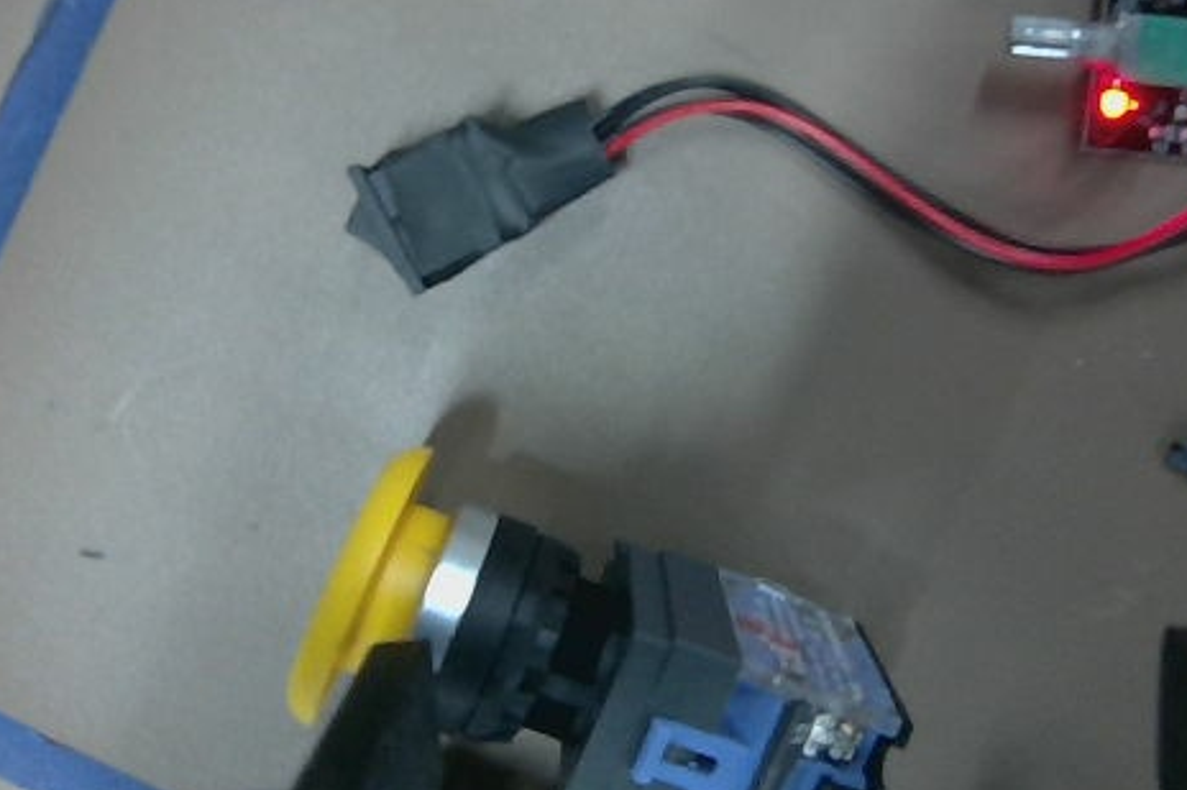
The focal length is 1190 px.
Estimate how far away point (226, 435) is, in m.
0.19
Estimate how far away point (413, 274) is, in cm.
17.2
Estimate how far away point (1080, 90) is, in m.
0.18
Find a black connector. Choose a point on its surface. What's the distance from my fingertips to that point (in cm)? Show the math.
Where the fingertips would meet: at (787, 662), depth ≈ 16.0 cm
Black connector: at (451, 195), depth ≈ 17.3 cm
Ahead = object depth - fingertip depth = 17.3 - 16.0 = 1.3 cm
Right of the fingertips ≈ -4.8 cm
Down from the fingertips ≈ -6.4 cm
Straight-line distance = √(ahead² + right² + down²) = √(1.3² + (-4.8)² + (-6.4)²) = 8.1 cm
